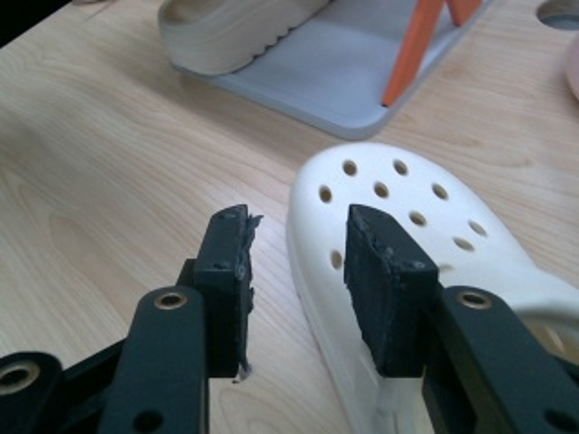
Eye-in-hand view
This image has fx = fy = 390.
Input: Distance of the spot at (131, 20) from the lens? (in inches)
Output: Estimated at 18.1 in.
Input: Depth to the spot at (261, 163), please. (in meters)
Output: 0.295 m or so.
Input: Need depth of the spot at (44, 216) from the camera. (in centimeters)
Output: The camera is 30.5 cm from the spot at (44, 216).
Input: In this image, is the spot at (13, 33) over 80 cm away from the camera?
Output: No.
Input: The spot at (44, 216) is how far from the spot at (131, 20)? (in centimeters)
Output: About 28.1 cm, straight-line.
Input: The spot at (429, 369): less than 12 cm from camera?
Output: Yes.
